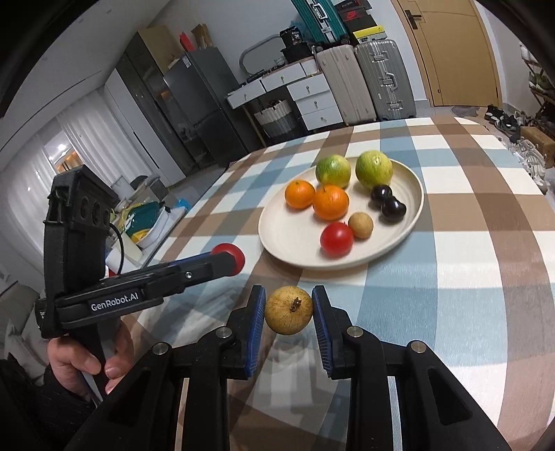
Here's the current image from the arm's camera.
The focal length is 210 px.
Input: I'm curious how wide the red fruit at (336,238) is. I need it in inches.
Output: 1.3
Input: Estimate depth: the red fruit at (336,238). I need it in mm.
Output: 201
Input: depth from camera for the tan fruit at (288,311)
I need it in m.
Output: 0.117
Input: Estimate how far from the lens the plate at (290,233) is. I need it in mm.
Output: 273
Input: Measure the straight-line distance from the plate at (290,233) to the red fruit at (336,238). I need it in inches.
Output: 3.3
